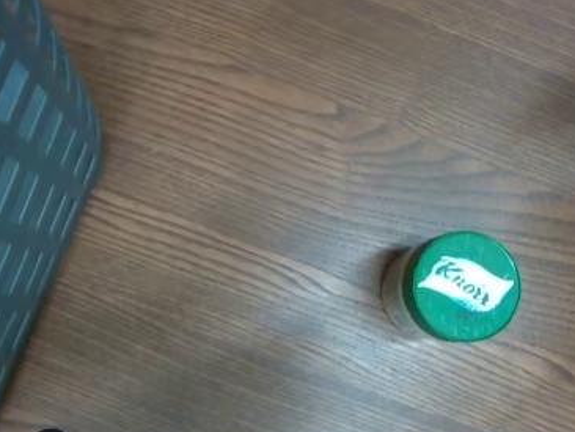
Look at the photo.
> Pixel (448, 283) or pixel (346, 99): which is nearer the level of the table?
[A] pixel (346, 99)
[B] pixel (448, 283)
A
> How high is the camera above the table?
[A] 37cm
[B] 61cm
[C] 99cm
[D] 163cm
A
